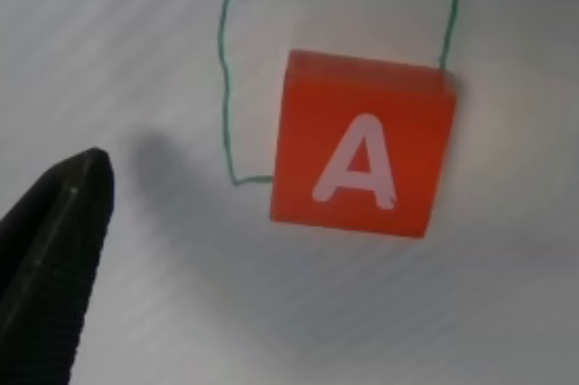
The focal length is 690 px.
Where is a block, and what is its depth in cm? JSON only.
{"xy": [368, 108], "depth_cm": 11.6}
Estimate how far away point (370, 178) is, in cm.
12.2
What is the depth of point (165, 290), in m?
0.152
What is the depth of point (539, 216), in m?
0.141
